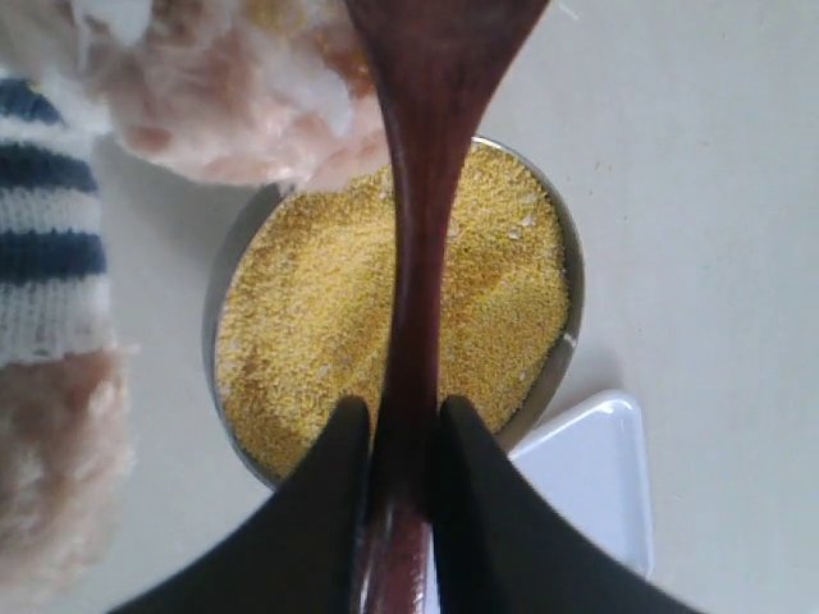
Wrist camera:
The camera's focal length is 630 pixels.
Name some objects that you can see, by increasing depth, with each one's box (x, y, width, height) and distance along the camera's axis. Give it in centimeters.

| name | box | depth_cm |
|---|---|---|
| striped sock | [0, 78, 114, 290] | 10.9 |
| metal bowl | [202, 137, 383, 352] | 19.5 |
| yellow grain | [218, 146, 350, 330] | 21.6 |
| white plastic tray | [425, 390, 229, 224] | 40.5 |

